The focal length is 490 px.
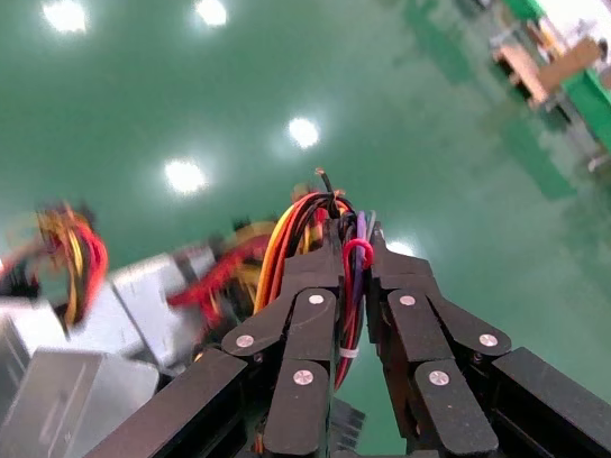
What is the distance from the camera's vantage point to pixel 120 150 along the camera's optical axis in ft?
6.025

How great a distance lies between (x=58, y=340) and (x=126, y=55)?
197.2cm

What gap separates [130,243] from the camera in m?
1.684

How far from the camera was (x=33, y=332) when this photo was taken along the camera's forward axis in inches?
14.54

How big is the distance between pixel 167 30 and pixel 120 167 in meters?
0.879

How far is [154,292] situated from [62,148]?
1466 millimetres

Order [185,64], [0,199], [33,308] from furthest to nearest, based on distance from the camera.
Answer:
[185,64], [0,199], [33,308]

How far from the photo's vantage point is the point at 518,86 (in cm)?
492.7

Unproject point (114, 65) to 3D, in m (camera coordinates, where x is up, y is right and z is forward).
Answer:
(0.665, -0.777, 2.014)

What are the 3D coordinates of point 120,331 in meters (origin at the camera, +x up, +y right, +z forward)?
(-0.086, -0.154, 0.412)

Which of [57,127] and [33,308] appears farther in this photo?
[57,127]

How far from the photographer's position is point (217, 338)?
1.384 feet

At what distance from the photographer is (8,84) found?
66.06 inches

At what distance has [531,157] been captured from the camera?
4.322 meters

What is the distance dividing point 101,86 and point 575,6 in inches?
202.13

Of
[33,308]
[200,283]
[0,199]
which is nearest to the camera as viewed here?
[33,308]

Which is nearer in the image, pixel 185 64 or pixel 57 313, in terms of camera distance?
pixel 57 313

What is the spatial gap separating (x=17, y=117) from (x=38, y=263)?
1465 mm

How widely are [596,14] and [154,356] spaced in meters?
6.032

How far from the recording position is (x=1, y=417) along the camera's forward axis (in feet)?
1.407

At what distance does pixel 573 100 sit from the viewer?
15.141ft

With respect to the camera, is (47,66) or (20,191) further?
(47,66)

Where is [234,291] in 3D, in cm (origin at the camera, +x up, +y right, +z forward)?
(-5.8, -6.6, 45.8)
